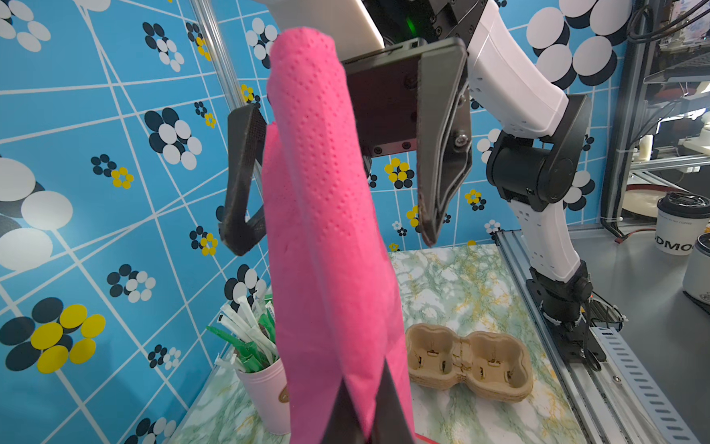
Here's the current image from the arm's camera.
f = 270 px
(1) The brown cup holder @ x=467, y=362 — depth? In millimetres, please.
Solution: Roughly 475 millimetres.
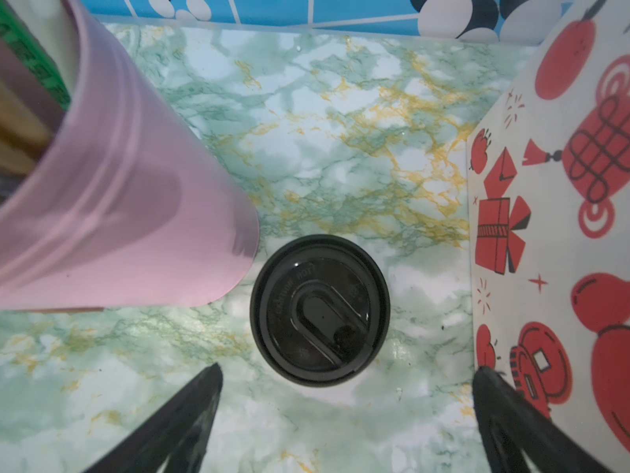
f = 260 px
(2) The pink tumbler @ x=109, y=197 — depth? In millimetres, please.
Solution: Roughly 89 millimetres.
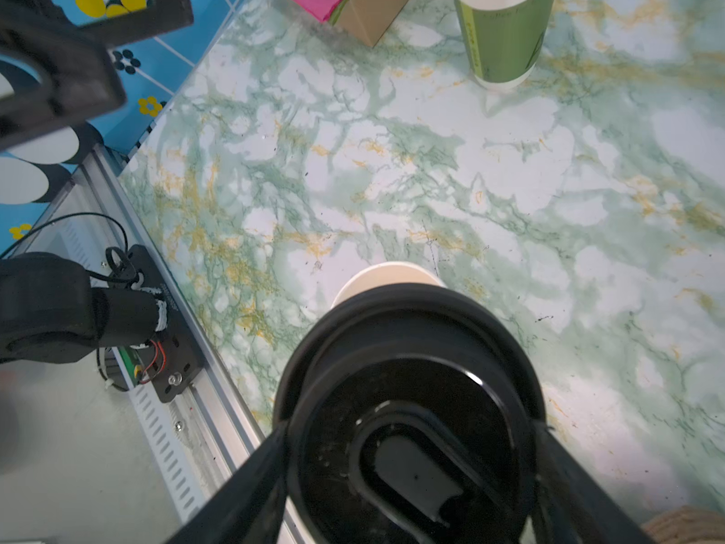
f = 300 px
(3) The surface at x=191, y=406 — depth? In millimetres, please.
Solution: Roughly 372 millimetres.
